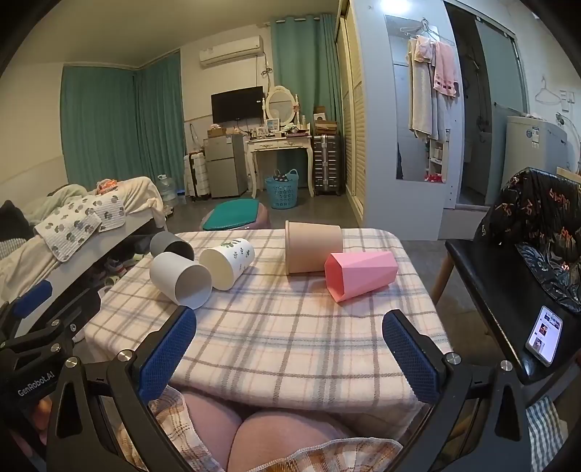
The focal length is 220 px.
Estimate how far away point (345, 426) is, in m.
0.184
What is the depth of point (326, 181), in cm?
245.3
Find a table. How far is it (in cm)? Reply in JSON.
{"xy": [254, 326], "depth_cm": 27.3}
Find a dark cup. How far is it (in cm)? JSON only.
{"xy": [170, 246], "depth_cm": 36.1}
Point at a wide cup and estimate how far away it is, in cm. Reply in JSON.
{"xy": [312, 246], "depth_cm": 33.1}
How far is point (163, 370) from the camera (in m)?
0.069
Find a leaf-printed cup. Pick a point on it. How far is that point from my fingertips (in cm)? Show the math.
Where the fingertips would meet: at (292, 306), depth ≈ 12.9 cm
Leaf-printed cup: at (227, 263), depth ≈ 31.8 cm
Forward = object depth − fingertip depth = 31.8 − 12.9 = 18.9 cm
Right of the fingertips ≈ -9.3 cm
Down from the fingertips ≈ -0.8 cm
Distance = √(forward² + right² + down²) = √(18.9² + (-9.3)² + (-0.8)²) = 21.1 cm
